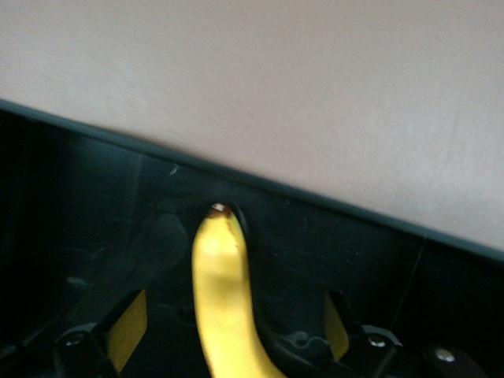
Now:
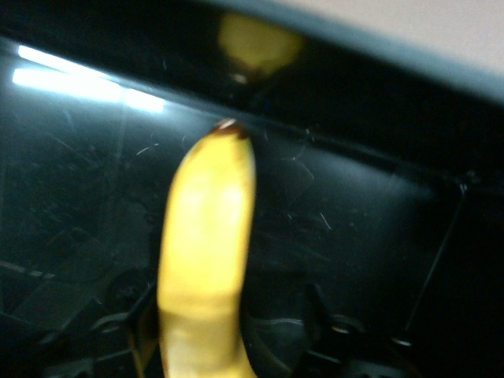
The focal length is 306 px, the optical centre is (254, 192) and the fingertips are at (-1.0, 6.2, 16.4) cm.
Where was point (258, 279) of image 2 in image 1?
[281, 299]
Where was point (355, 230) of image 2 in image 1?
[350, 264]
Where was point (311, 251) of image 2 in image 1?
[319, 279]
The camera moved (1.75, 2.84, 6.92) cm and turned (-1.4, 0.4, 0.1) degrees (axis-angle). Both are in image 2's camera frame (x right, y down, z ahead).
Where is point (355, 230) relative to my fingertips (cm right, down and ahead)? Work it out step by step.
Match in image 1: (350, 264)
Lens distortion: small
Corrected for the turn = (350, 264) rotated by (1.4, -0.4, -0.1) degrees = (347, 256)
Parallax in y = 256 − 230 = 26 px
Pixels from centre = 256 − 192 = 64 px
Depth = (focal length × move down − pixels from centre × move ahead) / parallax = (306 × 2.84 − 64 × 6.92) / 26 = (869.04 − 442.88) / 26 = 426.16 / 26 = 16.4 cm
Right of the camera = (x − centre x) × depth / focal length = (355 − 254) × 16.4 / 306 = 5.4 cm
Down from the camera = (y − centre y) × depth / focal length = (230 − 192) × 16.4 / 306 = 2.0 cm
Offset = (right, down, depth) − fingertips = (5.4, 2.0, 16.4) − (-1.0, 6.2, 16.4) = (6.4, -4.2, 0.0) cm
Would the fingertips close on that exact spot? no
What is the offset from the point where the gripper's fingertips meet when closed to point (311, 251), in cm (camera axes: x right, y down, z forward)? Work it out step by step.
Match in image 1: (319, 279)
Lens distortion: small
Corrected for the turn = (319, 279) rotated by (1.4, -0.4, -0.1) degrees = (316, 271)
Parallax in y = 271 − 251 = 20 px
Pixels from centre = 271 − 192 = 79 px
Depth = (focal length × move down − pixels from centre × move ahead) / parallax = (306 × 2.84 − 79 × 6.92) / 20 = (869.04 − 546.68) / 20 = 322.36 / 20 = 16.1 cm
Right of the camera = (x − centre x) × depth / focal length = (311 − 254) × 16.1 / 306 = 3.0 cm
Down from the camera = (y − centre y) × depth / focal length = (251 − 192) × 16.1 / 306 = 3.1 cm
Offset = (right, down, depth) − fingertips = (3.0, 3.1, 16.1) − (-1.0, 6.2, 16.4) = (4.0, -3.1, -0.3) cm
Would the fingertips close on that exact spot? no
